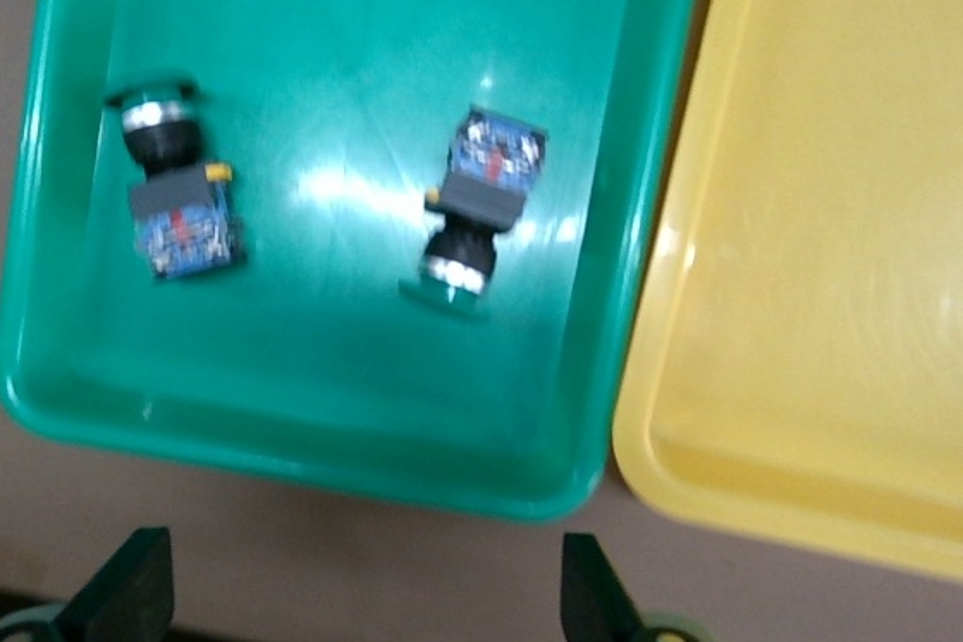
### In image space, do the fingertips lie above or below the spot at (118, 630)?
Above.

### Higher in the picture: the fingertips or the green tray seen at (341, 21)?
The green tray seen at (341, 21).

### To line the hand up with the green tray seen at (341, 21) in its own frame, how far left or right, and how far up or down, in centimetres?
2.0 cm to the left and 16.6 cm up.

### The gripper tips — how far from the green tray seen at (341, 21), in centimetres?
21.6 cm.

